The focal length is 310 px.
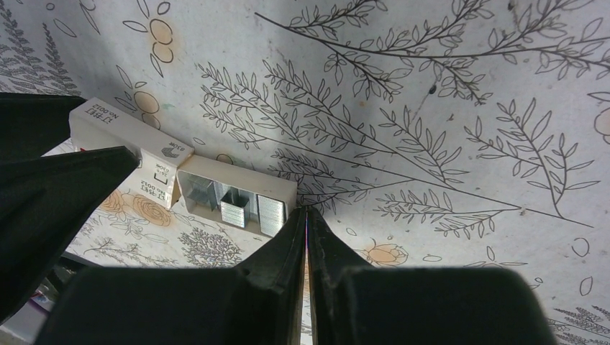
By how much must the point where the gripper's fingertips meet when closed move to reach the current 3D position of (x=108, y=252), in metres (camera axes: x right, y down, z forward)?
(-0.165, 0.045, 0.107)

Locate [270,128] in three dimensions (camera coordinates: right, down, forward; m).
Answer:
(-0.015, -0.020, 0.128)

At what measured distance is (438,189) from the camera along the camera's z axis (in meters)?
0.12

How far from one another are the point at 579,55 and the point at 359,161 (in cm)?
7.2

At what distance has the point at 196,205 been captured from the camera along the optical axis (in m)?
0.16

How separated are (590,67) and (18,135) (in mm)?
206

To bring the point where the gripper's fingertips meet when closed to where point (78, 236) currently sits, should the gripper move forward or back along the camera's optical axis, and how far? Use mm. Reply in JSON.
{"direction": "forward", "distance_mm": 107}

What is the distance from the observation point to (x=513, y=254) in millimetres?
130

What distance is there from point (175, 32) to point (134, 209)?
0.13 m

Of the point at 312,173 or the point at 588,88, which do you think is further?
the point at 312,173

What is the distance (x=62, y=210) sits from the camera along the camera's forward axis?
12.3 centimetres

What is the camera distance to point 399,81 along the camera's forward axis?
0.10 m

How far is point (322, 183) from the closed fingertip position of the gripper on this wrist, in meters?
0.02

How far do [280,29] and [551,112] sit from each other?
0.09 meters

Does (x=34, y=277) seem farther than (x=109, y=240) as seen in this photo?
No

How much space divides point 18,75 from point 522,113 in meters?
0.22

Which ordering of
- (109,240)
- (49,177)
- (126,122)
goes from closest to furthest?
1. (49,177)
2. (126,122)
3. (109,240)

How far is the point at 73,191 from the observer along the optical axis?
0.400 ft

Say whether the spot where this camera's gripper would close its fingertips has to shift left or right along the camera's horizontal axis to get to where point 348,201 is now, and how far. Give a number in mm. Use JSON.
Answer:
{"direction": "right", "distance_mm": 19}

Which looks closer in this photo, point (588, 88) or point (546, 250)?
point (588, 88)

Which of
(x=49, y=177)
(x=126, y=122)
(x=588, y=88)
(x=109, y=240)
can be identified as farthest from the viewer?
(x=109, y=240)

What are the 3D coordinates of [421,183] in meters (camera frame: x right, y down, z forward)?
(0.044, 0.003, 0.122)

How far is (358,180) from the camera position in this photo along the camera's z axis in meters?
0.13

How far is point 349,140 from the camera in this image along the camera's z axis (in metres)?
0.12

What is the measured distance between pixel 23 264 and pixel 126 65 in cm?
8.8

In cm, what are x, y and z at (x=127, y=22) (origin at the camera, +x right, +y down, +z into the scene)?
(-6.9, -5.8, 11.7)

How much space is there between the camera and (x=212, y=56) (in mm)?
115
